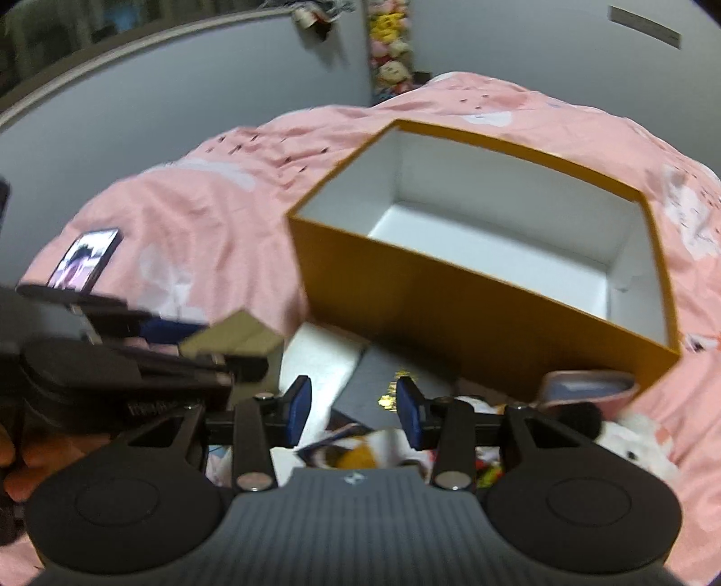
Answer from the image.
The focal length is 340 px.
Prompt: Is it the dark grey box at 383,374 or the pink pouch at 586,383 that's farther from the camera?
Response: The dark grey box.

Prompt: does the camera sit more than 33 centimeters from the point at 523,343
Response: No.

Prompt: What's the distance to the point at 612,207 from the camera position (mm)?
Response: 280 millimeters.

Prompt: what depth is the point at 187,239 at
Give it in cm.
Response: 31.8 centimeters.

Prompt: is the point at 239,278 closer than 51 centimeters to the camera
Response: Yes.

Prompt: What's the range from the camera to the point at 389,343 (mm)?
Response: 260 millimeters.

